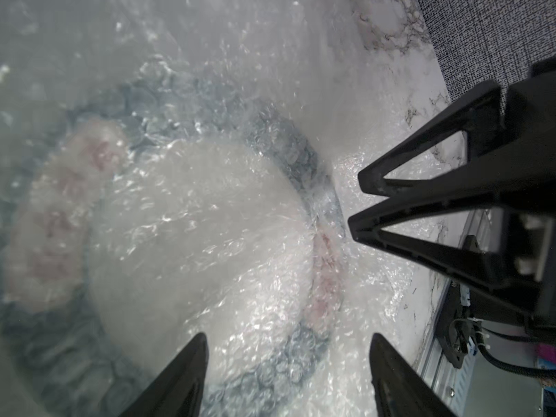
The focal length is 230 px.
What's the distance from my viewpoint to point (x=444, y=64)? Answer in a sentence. The distance between the lens and point (x=444, y=64) is 17.8 inches.
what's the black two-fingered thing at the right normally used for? gripping and picking things up
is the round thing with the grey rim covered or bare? it's covered by a crinkly, see-through plastic layer.
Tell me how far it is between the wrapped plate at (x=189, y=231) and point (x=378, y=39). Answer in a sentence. The actual distance between the wrapped plate at (x=189, y=231) and point (x=378, y=39) is close to 12.4 inches.
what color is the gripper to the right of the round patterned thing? black
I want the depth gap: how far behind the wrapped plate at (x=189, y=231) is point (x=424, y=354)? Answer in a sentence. The depth of point (x=424, y=354) minus the depth of the wrapped plate at (x=189, y=231) comes out to 5.4 inches.
